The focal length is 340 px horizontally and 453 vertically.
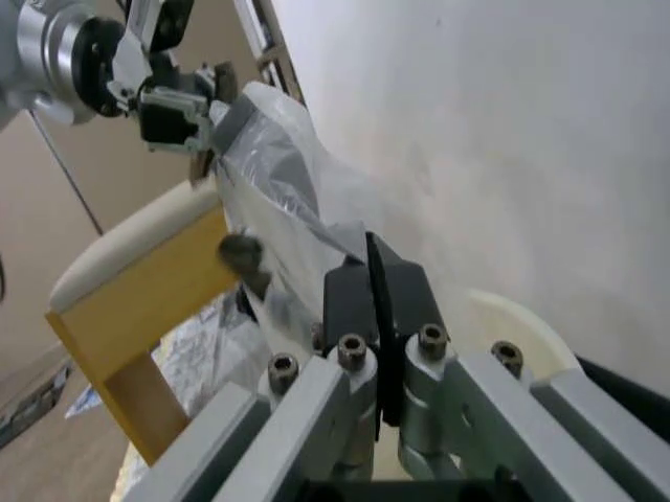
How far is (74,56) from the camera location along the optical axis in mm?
306

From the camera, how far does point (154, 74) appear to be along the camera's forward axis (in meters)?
0.297

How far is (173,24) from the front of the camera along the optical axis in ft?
0.939

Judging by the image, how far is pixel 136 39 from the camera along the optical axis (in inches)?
11.05

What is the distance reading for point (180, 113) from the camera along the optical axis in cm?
29.0
